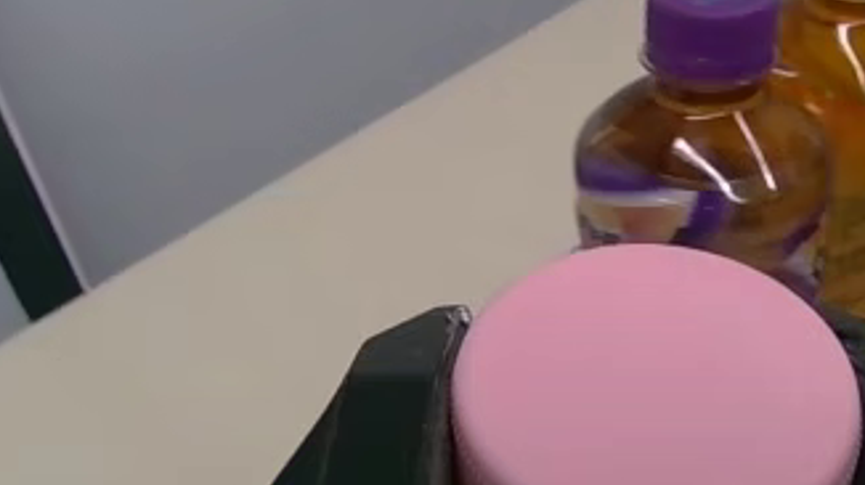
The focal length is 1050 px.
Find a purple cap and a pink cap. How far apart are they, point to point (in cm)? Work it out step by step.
Purple cap: at (707, 9), depth ≈ 22.6 cm
Pink cap: at (654, 404), depth ≈ 7.8 cm
Offset across the image ≈ 6.8 cm
Depth offset = 22.6 - 7.8 = 14.8 cm
Distance = sqrt(offset across the image^2 + depth offset^2) = sqrt(6.8^2 + 14.8^2) = 16.3 cm
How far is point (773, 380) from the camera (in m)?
0.08
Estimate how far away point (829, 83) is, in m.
0.27
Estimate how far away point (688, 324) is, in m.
0.08
